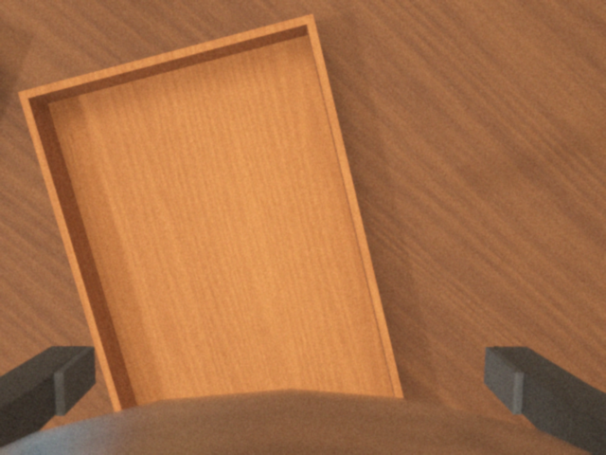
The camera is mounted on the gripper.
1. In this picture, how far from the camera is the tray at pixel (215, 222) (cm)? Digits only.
25.4
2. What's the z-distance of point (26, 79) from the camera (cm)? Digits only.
25.1
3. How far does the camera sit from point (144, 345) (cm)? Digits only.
26.2
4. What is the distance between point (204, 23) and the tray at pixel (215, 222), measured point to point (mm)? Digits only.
105
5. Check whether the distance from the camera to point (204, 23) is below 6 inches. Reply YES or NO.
NO
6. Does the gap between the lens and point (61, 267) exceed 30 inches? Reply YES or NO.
NO
